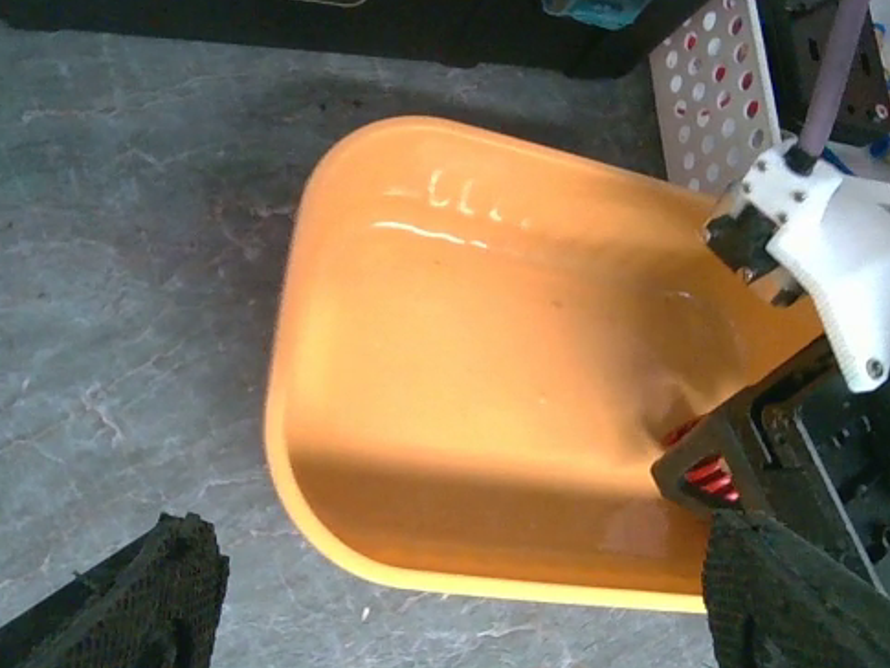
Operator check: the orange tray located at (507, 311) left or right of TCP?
Right.
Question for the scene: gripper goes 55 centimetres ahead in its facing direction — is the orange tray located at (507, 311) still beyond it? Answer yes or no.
No.
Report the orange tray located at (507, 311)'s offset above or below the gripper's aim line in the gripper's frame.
Down 6.0 centimetres.
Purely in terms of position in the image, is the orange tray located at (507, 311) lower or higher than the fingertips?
Higher.
